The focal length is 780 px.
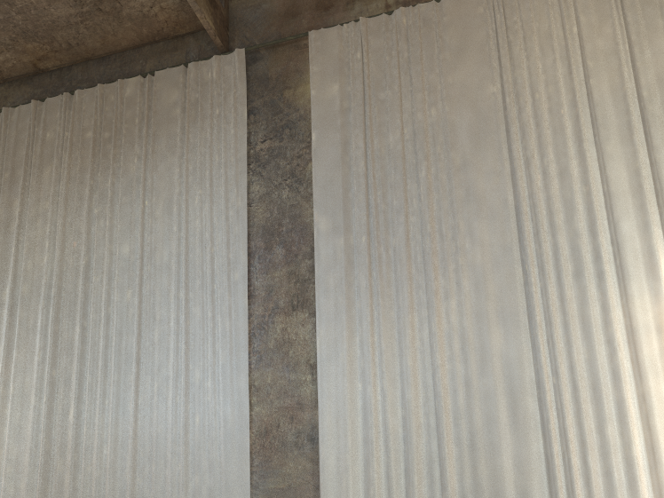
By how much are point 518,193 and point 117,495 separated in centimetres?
626

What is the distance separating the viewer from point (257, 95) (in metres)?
11.6

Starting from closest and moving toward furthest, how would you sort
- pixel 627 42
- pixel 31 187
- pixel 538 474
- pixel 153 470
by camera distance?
pixel 538 474 < pixel 153 470 < pixel 627 42 < pixel 31 187

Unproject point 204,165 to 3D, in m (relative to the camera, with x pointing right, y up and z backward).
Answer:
(-1.82, 1.18, -11.21)

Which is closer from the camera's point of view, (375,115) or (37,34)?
(375,115)

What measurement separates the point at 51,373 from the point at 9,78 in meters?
5.51

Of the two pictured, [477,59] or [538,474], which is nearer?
[538,474]

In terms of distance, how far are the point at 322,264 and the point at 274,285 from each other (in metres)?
0.75

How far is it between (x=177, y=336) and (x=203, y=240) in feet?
4.60

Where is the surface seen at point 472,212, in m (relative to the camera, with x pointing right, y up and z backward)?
(1.71, 0.43, -9.76)

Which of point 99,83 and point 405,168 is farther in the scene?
point 99,83

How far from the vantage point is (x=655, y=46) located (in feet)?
32.9

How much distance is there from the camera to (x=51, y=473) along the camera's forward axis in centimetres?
998

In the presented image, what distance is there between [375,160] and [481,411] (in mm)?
3612

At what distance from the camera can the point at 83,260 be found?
11.1 meters

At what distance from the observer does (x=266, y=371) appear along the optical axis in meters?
9.86

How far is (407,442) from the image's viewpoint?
8.83 meters

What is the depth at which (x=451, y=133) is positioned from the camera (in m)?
10.3

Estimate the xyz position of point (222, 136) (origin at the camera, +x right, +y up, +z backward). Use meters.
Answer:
(-1.57, 1.60, -11.33)

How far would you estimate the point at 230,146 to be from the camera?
1123cm

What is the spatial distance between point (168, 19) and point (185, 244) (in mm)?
3736

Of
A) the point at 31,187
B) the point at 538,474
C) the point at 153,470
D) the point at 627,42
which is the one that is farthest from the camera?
the point at 31,187

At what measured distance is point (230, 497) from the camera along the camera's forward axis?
9.12 meters
